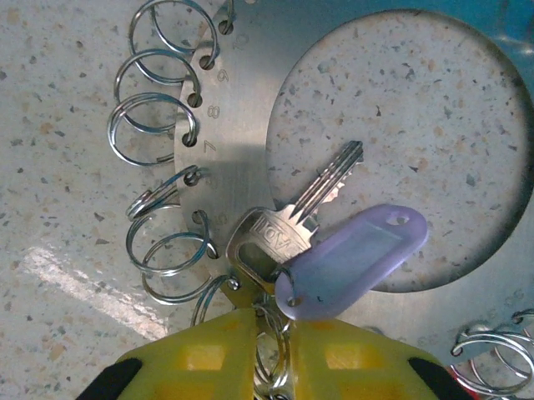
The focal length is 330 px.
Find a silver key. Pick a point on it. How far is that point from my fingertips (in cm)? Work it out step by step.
Where the fingertips would meet: at (273, 324), depth ≈ 9.3 cm
Silver key: at (282, 232), depth ≈ 10.1 cm
Forward = object depth − fingertip depth = 10.1 − 9.3 = 0.8 cm
Right of the fingertips ≈ 0.3 cm
Down from the fingertips ≈ -2.5 cm
Distance = √(forward² + right² + down²) = √(0.8² + 0.3² + (-2.5)²) = 2.6 cm
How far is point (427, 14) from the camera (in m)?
0.10
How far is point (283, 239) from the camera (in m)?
0.10
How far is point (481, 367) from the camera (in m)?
0.11
